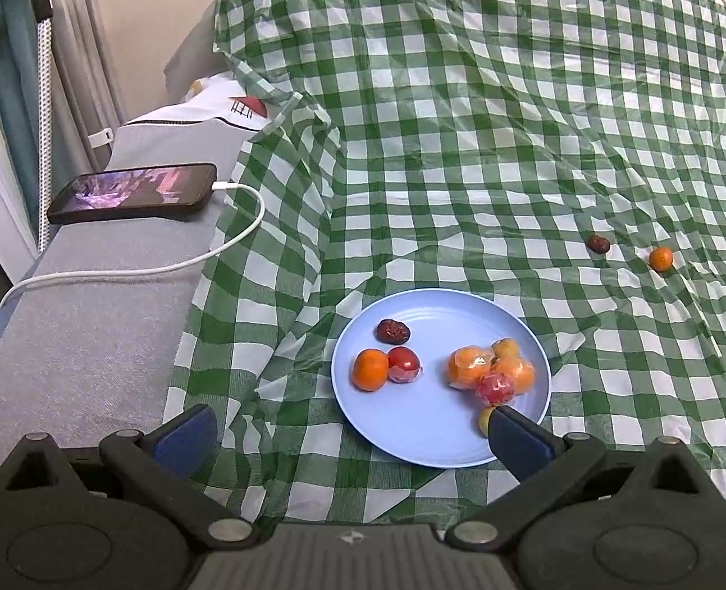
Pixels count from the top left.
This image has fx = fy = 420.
[request] nearer the camera? point (324, 101) or point (145, 179)
[reply] Point (145, 179)
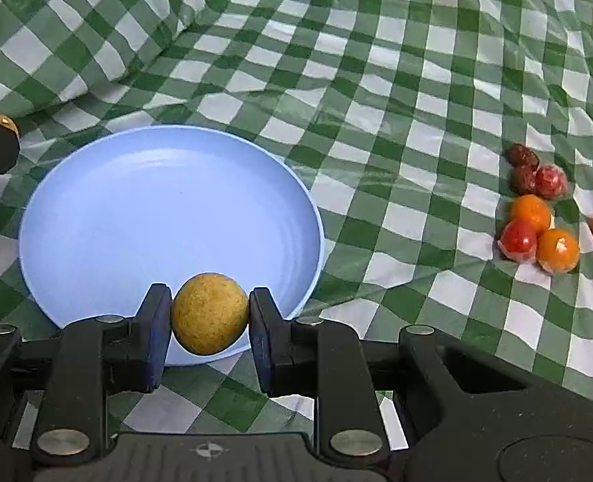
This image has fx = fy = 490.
[request] nearer the camera? point (276, 261) or point (381, 358)
[reply] Point (381, 358)
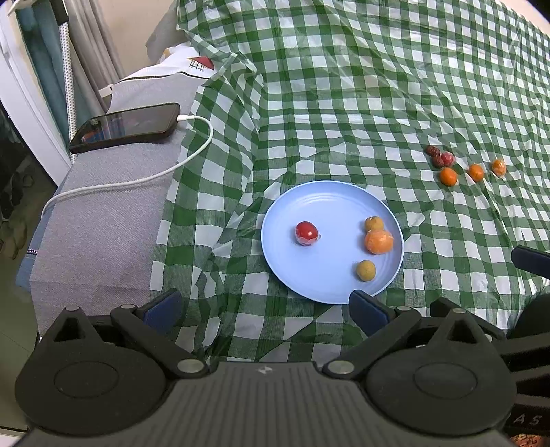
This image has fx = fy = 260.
[request] nearer the camera? point (431, 259) or point (283, 426)
[reply] Point (283, 426)
